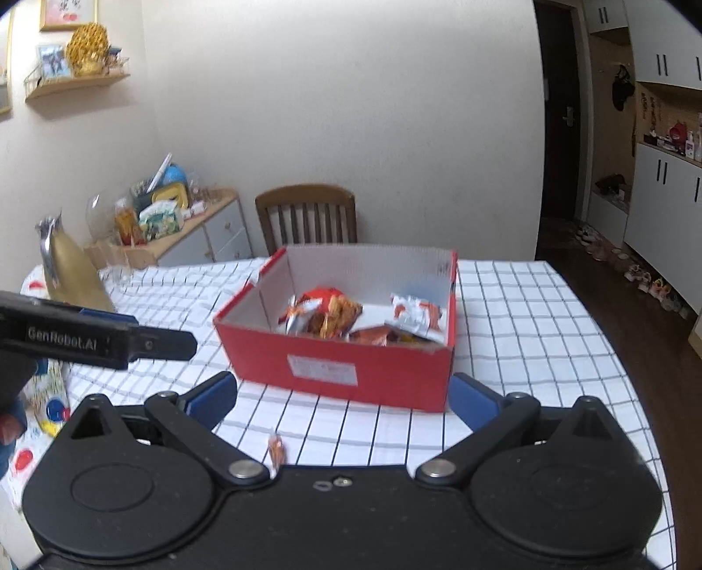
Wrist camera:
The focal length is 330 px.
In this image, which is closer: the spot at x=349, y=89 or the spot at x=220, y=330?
spot at x=220, y=330

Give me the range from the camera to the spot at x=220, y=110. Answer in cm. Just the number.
109.9

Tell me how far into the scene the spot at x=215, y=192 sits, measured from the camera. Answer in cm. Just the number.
127.0

